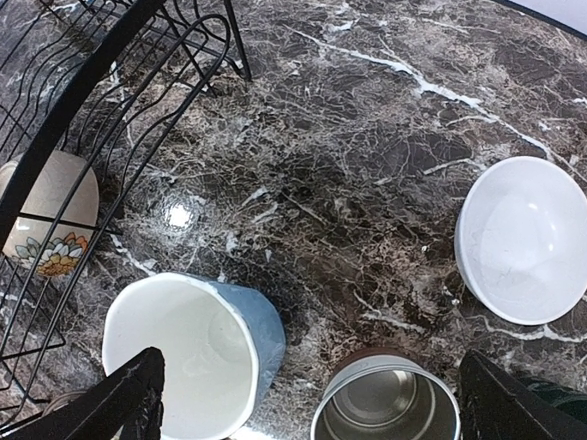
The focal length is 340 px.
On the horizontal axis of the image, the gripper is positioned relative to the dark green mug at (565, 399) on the left.
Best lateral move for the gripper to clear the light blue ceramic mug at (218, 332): right.
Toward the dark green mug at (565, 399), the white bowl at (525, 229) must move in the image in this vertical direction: down.
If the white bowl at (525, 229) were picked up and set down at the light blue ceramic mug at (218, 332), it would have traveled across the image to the left.
